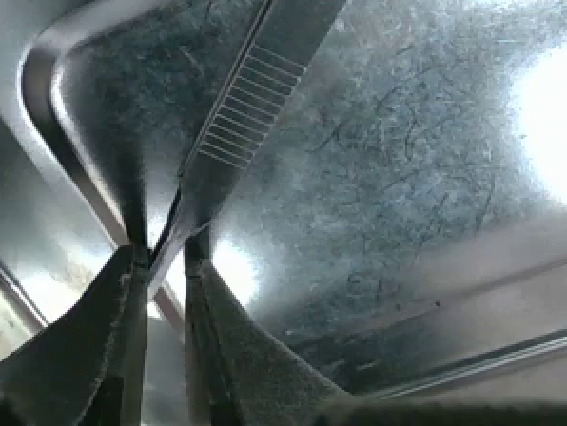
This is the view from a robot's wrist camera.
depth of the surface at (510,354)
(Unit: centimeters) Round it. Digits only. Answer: 18
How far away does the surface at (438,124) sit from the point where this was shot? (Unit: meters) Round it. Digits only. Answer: 0.14
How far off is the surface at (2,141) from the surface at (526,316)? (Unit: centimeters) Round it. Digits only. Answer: 12
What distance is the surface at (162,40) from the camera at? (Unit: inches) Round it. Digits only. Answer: 5
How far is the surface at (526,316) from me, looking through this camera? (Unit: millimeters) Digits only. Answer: 177
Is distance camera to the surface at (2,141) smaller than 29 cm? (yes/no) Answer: yes
